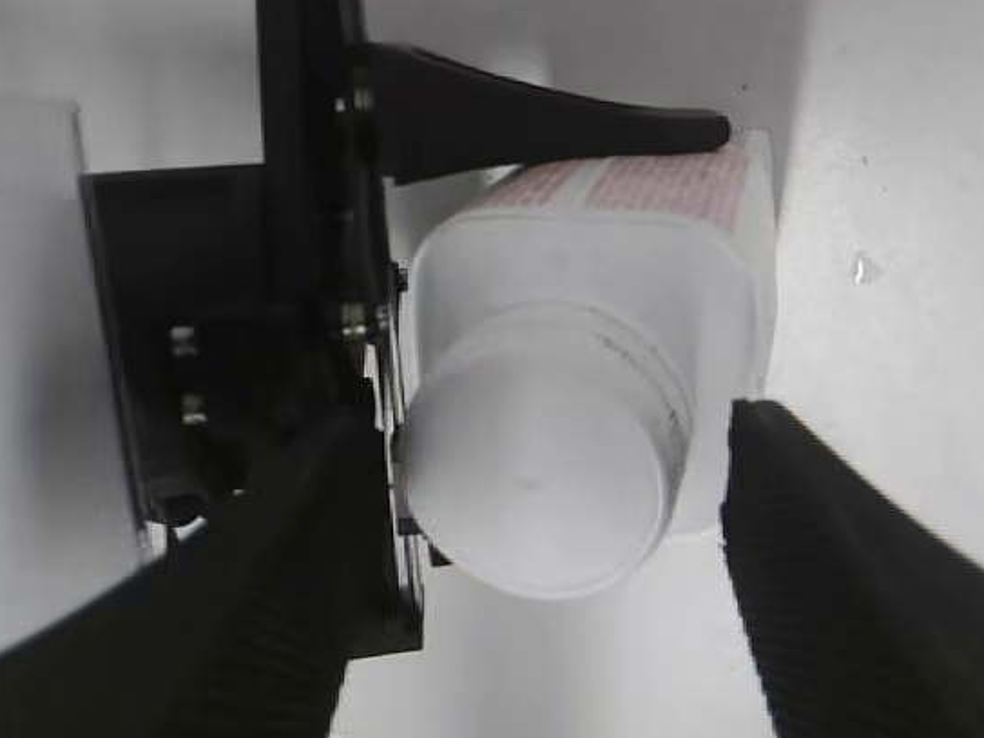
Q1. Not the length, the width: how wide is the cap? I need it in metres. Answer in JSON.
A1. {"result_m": 0.034}

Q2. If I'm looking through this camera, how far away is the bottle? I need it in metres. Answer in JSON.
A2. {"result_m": 0.118}

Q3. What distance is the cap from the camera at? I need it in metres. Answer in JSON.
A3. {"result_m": 0.109}

